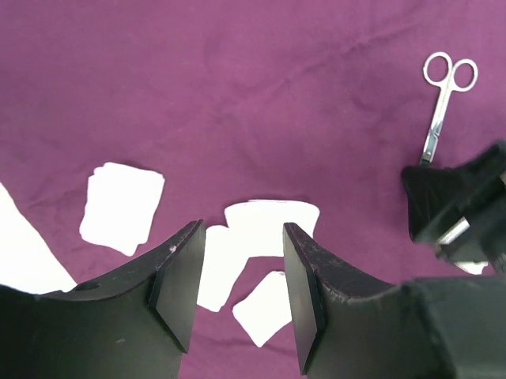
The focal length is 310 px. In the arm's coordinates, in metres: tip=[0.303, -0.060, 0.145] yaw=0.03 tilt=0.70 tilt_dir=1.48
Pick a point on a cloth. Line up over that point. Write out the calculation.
Cloth: pixel (241, 99)
Going straight down, the gripper lands at: (233, 183)
Gap right in the image ~ 0.008 m
Gap up in the image ~ 0.075 m
Image right, in the arm's axes = (cos(yaw), sin(yaw)) = (cos(0.03), sin(0.03)) = (1.000, 0.030)
Image up, in the arm's axes = (-sin(yaw), cos(yaw)) = (-0.030, 1.000)
Move = gap right * image right + gap up * image up = 0.008 * (1.000, 0.030) + 0.075 * (-0.030, 1.000) = (0.006, 0.075) m
Goal = tip + move = (0.303, -0.060) + (0.006, 0.075) = (0.309, 0.015) m
Length of the move = sqrt(0.006**2 + 0.075**2) = 0.075 m
Already lined up (within 0.02 m)? 0.075 >= 0.02, so no
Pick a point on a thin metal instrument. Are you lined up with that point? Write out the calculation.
Thin metal instrument: pixel (447, 83)
Going straight down, the gripper lands at: (233, 183)
Gap right in the image ~ 0.196 m
Gap up in the image ~ 0.089 m
Image right, in the arm's axes = (cos(yaw), sin(yaw)) = (cos(0.03), sin(0.03)) = (1.000, 0.030)
Image up, in the arm's axes = (-sin(yaw), cos(yaw)) = (-0.030, 1.000)
Move = gap right * image right + gap up * image up = 0.196 * (1.000, 0.030) + 0.089 * (-0.030, 1.000) = (0.193, 0.095) m
Goal = tip + move = (0.303, -0.060) + (0.193, 0.095) = (0.496, 0.035) m
Length of the move = sqrt(0.193**2 + 0.095**2) = 0.215 m
Lined up (within 0.02 m)? 0.215 >= 0.02, so no
